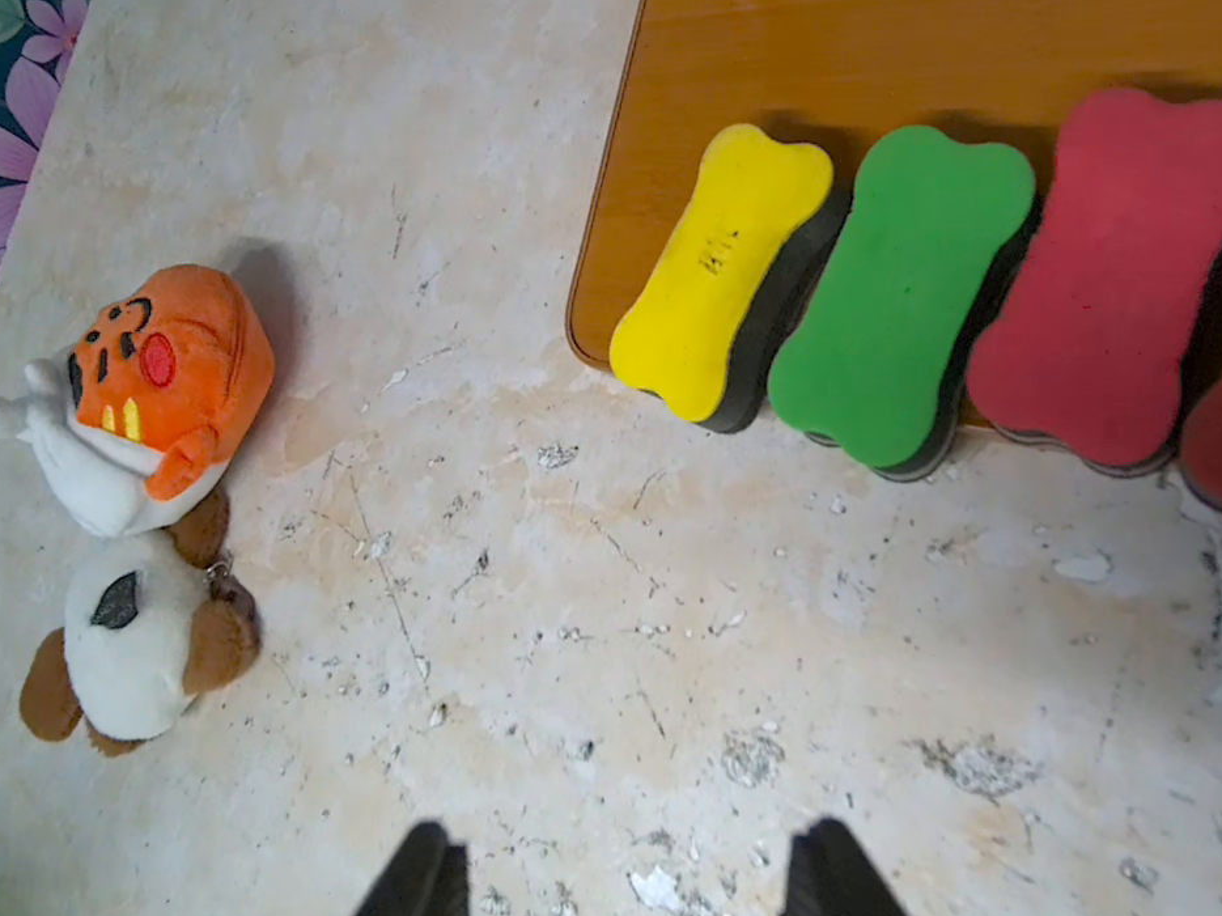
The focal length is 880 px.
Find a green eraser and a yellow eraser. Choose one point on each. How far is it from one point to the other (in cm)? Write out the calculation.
Green eraser: at (868, 367), depth ~ 19.4 cm
Yellow eraser: at (720, 301), depth ~ 21.6 cm
Difference in the image plane ~ 3.3 cm
Depth difference = 21.6 - 19.4 = 2.2 cm
Straight-line distance = sqrt(difference in the image plane**2 + depth difference**2) = sqrt(3.3**2 + 2.2**2) = 4.0 cm
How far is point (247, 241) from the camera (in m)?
0.39
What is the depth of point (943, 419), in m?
0.19
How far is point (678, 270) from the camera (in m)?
0.22
